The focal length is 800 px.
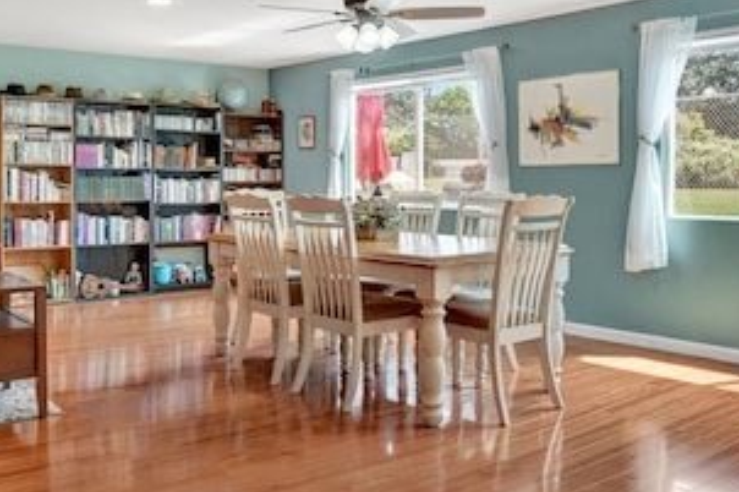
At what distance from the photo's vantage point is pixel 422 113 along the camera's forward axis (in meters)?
6.83

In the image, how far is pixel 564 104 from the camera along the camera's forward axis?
18.5 ft

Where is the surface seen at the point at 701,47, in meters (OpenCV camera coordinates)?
(2.00, -1.22, 5.00)

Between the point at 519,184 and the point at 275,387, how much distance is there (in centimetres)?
273

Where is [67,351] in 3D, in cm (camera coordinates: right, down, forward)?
(-184, 64, 477)

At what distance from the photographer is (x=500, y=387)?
3.53 meters

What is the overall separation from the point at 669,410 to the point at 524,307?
0.85 metres

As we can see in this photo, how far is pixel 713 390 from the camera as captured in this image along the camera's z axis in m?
4.26

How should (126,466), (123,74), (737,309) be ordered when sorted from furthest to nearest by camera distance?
(123,74) > (737,309) > (126,466)

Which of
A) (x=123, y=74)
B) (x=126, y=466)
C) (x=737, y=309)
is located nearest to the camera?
(x=126, y=466)

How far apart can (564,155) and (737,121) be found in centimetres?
114

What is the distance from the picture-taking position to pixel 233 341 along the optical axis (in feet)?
15.8

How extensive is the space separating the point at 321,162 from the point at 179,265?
1689 mm

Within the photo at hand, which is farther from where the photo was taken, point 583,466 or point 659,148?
point 659,148

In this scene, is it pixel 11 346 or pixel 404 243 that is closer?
pixel 11 346

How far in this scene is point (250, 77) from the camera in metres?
8.13

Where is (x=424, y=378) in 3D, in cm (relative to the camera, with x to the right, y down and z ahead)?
(23, 57, 357)

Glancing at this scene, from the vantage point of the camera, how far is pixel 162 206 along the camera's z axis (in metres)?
7.49

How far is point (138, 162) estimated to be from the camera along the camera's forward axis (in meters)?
7.22

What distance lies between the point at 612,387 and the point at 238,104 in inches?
190

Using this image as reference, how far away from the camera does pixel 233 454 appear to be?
312 centimetres

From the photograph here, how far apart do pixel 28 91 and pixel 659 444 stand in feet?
18.7
